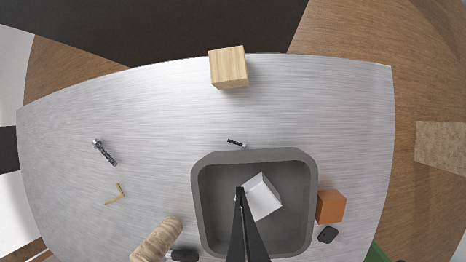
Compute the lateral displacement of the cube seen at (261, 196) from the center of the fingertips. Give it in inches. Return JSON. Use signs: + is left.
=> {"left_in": -0.8}
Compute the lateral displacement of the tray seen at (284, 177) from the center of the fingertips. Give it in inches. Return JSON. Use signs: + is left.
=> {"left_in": -2.0}
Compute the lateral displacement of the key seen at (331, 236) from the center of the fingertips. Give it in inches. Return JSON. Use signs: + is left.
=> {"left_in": -4.9}
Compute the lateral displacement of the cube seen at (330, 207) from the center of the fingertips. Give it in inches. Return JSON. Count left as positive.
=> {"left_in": -3.7}
